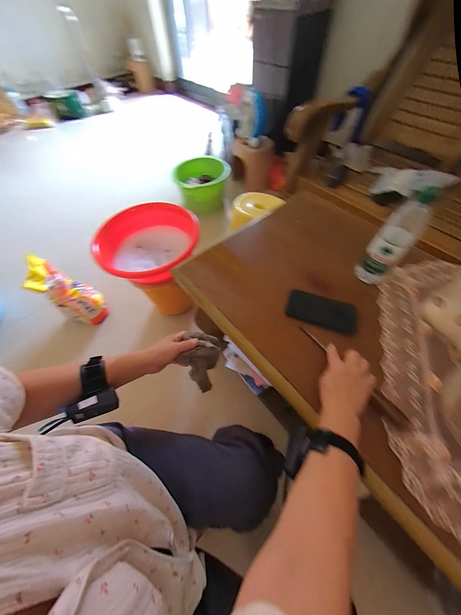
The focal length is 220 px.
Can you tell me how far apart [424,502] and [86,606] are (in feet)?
1.467

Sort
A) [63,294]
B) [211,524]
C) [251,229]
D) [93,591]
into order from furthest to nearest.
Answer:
[63,294]
[251,229]
[211,524]
[93,591]

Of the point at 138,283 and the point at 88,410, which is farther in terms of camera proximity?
the point at 138,283

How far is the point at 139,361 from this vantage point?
412mm

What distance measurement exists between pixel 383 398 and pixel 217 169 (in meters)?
1.588

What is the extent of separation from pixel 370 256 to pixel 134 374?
22.71 inches

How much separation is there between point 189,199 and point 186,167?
10.14 inches

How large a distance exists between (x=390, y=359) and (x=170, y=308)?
3.051 ft

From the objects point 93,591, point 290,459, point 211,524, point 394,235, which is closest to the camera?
point 93,591

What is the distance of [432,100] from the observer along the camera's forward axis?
1.132 m

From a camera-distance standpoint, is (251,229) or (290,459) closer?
(290,459)

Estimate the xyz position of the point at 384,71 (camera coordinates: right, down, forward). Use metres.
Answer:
(0.854, -1.303, 1.200)

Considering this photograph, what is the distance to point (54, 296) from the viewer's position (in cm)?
96.8

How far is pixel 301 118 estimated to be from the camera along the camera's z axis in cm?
105.9

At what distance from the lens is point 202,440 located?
1.445 ft

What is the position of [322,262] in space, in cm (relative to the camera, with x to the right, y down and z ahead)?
(25.8, -12.8, 61.1)

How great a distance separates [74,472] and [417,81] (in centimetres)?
193.2

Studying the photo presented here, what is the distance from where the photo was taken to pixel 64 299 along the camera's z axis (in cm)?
95.4

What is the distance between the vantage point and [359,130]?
4.442ft

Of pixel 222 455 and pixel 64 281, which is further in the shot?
pixel 64 281

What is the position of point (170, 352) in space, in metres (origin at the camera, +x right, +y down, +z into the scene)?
(-0.120, 0.089, 0.434)

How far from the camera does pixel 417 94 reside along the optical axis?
3.750 ft

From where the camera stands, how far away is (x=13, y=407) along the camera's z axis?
0.890ft
